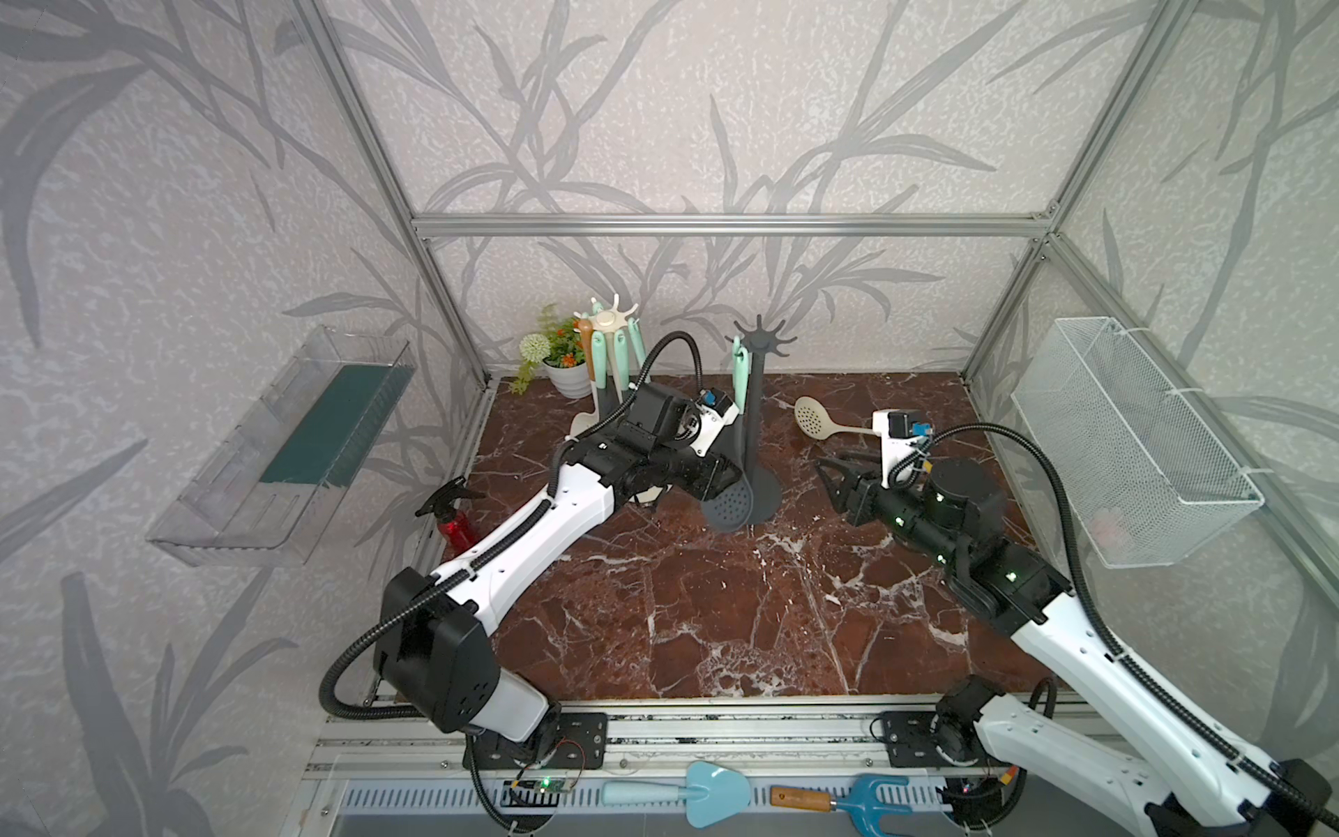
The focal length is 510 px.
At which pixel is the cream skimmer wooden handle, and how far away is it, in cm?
(586, 326), 72.7 cm
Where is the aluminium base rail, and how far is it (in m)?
(768, 736), 0.764 m
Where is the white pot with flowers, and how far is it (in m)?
(565, 371), 1.097 m
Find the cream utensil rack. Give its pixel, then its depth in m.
(611, 320), 0.743 m
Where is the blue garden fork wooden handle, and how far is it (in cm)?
(865, 785), 69.9 cm
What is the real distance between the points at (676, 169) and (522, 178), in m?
0.28
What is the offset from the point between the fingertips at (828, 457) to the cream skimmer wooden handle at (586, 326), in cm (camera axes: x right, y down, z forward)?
-33.6, -18.4, 2.4
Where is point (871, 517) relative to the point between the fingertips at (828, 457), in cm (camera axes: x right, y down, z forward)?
3.8, 7.0, -6.6
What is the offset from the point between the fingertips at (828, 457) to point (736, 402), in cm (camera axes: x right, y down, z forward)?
-12.4, -7.5, 3.1
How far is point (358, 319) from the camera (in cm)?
84.8
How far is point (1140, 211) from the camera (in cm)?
79.7
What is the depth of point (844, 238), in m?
1.01
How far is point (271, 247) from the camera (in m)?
0.68
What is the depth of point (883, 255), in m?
1.03
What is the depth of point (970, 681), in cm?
68.6
